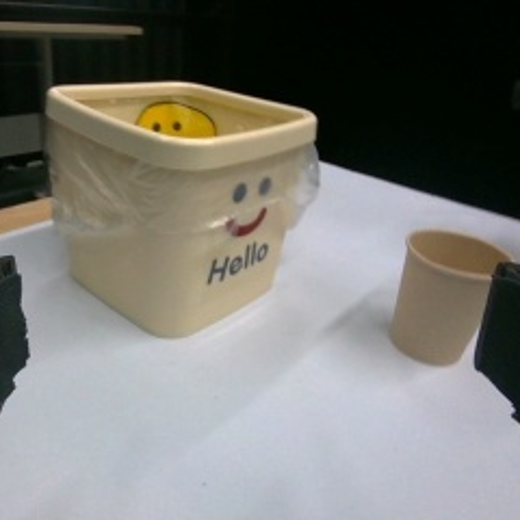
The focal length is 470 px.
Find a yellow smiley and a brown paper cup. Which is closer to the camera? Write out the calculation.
Yellow smiley: at (176, 120), depth ~ 44.0 cm
Brown paper cup: at (421, 328), depth ~ 33.3 cm
Depths: 33.3 < 44.0
Answer: brown paper cup
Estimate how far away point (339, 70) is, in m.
1.191
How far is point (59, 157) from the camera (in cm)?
34.5
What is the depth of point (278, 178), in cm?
33.8
